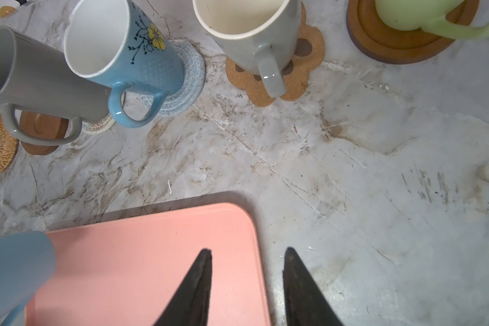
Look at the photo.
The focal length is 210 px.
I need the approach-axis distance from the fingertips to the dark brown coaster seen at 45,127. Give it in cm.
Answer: The along-axis distance from the fingertips to the dark brown coaster seen at 45,127 works out to 27.3 cm.
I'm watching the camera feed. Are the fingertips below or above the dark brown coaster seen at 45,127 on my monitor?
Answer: The fingertips appear below the dark brown coaster seen at 45,127 in the image.
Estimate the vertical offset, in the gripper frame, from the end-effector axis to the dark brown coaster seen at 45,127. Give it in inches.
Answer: The gripper's vertical error to the dark brown coaster seen at 45,127, expressed in its own frame, is 2.2 in down.
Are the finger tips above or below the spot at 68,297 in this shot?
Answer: In the shot, the finger tips are above the spot at 68,297.
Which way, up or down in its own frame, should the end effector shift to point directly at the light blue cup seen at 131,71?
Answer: In the tool frame, the vertical direction toward the light blue cup seen at 131,71 is up.
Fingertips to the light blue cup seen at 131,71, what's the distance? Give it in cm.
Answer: The straight-line distance between the gripper tips and the light blue cup seen at 131,71 is 18.9 cm.
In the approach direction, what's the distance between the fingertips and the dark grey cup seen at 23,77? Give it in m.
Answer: The gripper's remaining advance to be level with the dark grey cup seen at 23,77 is 0.163 m.
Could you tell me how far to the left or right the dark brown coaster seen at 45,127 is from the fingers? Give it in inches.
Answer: In the left-right direction, the dark brown coaster seen at 45,127 is displaced from the claw by 13.6 in to the left.
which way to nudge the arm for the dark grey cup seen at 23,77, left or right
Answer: To line up with the dark grey cup seen at 23,77, the gripper must shift left.
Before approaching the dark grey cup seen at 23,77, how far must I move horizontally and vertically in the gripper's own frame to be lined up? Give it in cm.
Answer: To center the dark grey cup seen at 23,77 on the tool axis, the gripper moves 23.2 cm to the left and 4.4 cm up.
